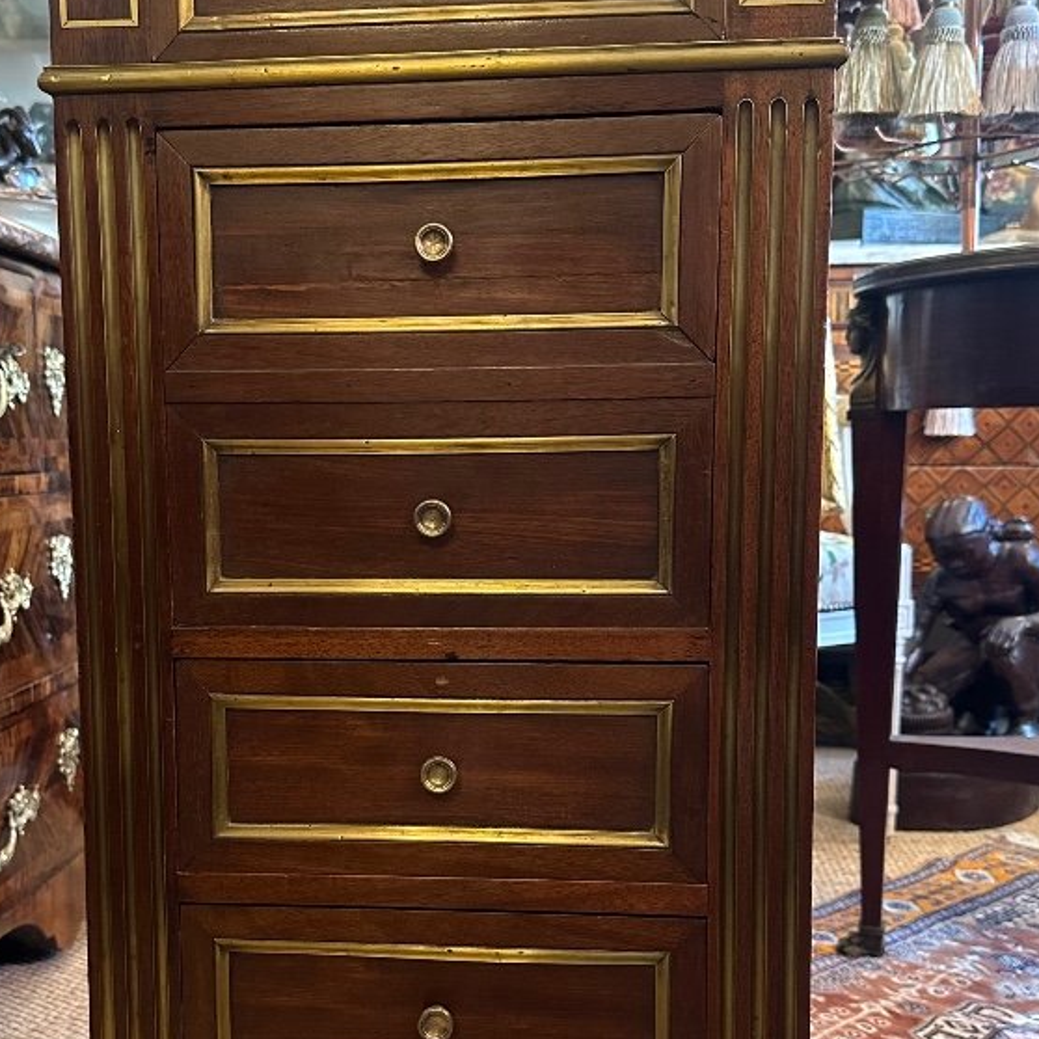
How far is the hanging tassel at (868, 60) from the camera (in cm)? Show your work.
Edges: (883, 0), (858, 119)
Actual size ~ 22.8 cm
Size in the image = sqrt((883 - 858)**2 + (119 - 0)**2) = 122 px
Focal length ~ 1400 px
Depth = focal length * actual size / size in the image = 1400 * 22.8 / 122 = 261.6 cm
